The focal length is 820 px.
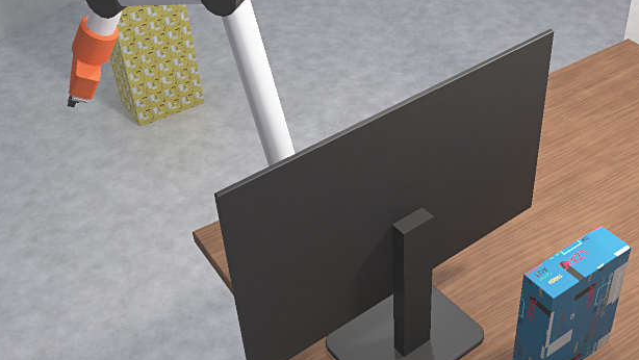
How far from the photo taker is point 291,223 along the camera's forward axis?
1013 mm

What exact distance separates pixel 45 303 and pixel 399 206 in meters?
1.840

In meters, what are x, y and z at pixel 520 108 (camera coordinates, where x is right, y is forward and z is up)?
(0.296, 1.189, 0.105)

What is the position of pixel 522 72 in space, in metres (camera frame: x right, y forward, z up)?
(0.289, 1.145, 0.153)

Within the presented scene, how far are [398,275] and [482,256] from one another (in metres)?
0.325

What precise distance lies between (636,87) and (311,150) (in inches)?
45.00

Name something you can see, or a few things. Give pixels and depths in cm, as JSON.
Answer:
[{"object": "monitor", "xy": [385, 226], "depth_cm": 113.5}, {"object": "box", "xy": [568, 307], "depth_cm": 114.5}]

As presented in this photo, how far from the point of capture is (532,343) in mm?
1195

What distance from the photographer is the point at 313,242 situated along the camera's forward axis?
1058mm

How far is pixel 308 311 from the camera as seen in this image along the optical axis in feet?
3.701

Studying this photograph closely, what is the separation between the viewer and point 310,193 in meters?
1.005

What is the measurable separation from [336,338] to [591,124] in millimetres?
783

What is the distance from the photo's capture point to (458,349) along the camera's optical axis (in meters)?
1.302

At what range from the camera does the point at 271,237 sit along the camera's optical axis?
100.4 cm

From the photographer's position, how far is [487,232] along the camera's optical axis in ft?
4.309
